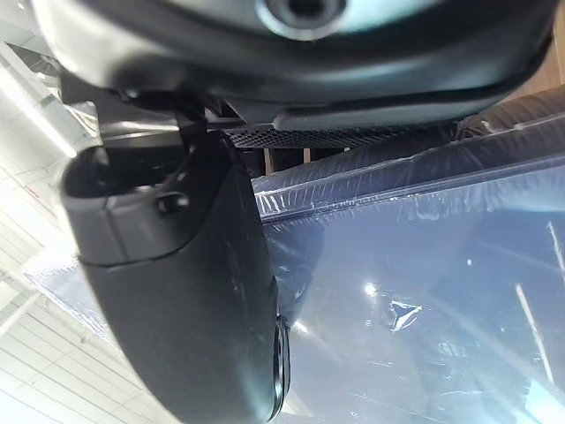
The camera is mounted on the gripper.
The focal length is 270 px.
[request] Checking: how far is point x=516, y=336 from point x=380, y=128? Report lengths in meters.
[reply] 0.100 meters
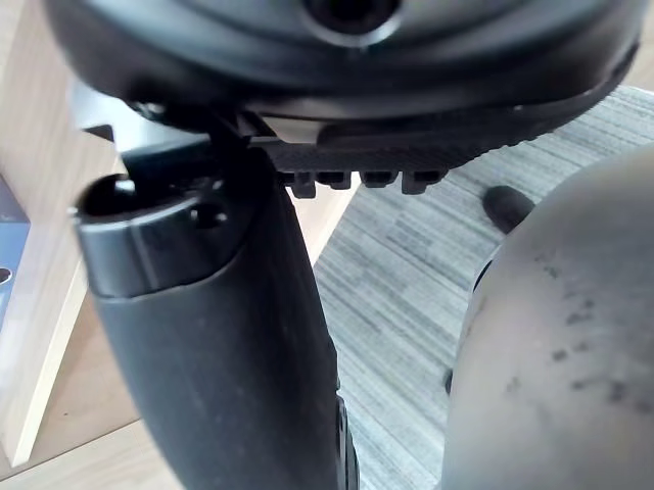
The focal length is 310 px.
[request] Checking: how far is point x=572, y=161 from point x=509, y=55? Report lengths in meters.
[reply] 0.556 meters
